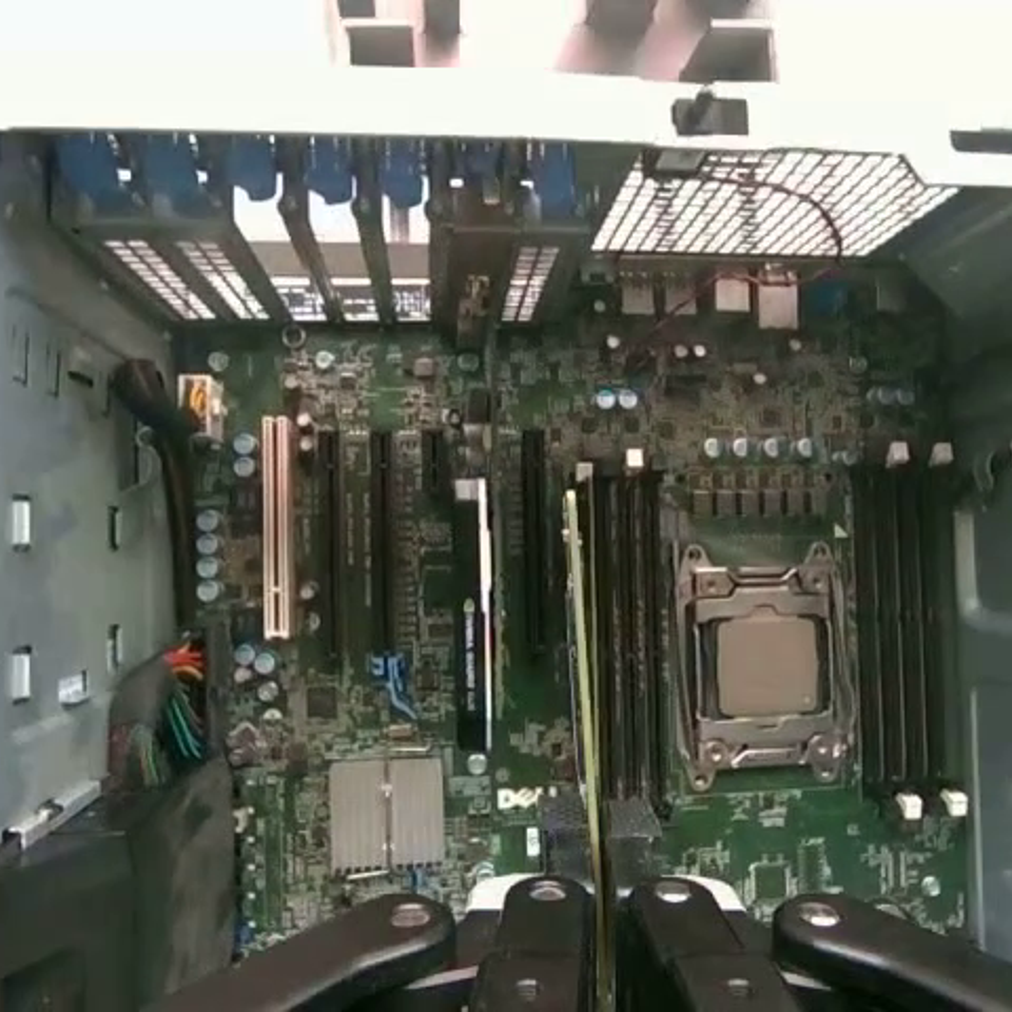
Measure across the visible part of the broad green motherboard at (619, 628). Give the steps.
True size ~ 29.6 cm
Endpoints: (234, 644), (937, 615)
Apparent size = sqrt((937 - 234)**2 + (644 - 615)**2) = 704 px
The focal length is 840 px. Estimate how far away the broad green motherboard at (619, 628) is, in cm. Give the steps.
Distance from the camera = focal length * true size / apparent size = 840 * 29.6 / 704 = 35.3 cm
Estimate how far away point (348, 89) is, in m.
0.193
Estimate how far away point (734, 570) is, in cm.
35.1
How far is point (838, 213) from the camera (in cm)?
28.4
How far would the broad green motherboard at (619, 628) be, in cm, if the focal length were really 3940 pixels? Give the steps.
Distance from the camera = focal length * true size / apparent size = 3940 * 29.6 / 704 = 165.7 cm
